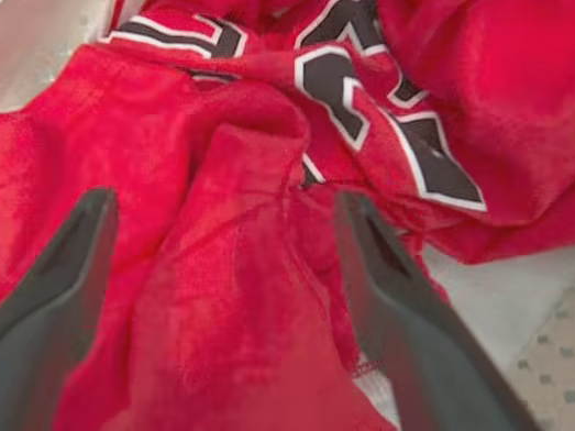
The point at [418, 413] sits 3.0 inches from the camera.
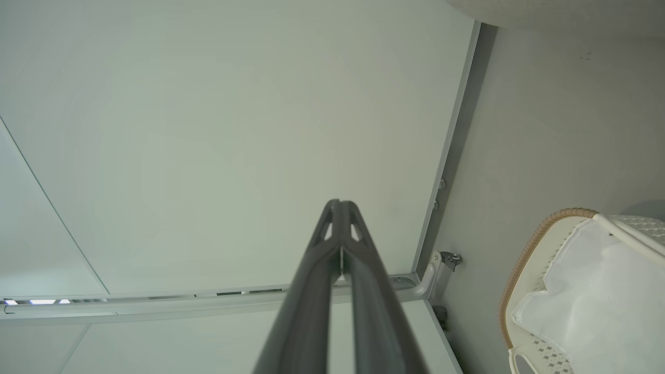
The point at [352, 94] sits 26.0 inches from the camera.
